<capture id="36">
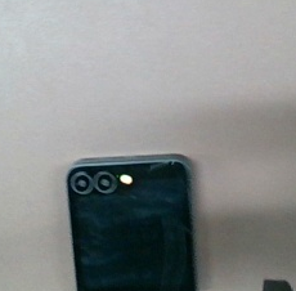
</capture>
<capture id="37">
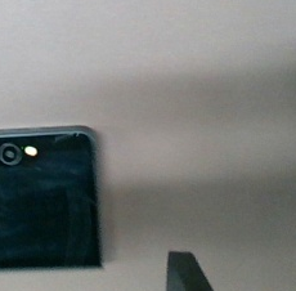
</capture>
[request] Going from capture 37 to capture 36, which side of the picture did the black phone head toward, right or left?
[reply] right
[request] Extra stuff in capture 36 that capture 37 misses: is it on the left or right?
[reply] left
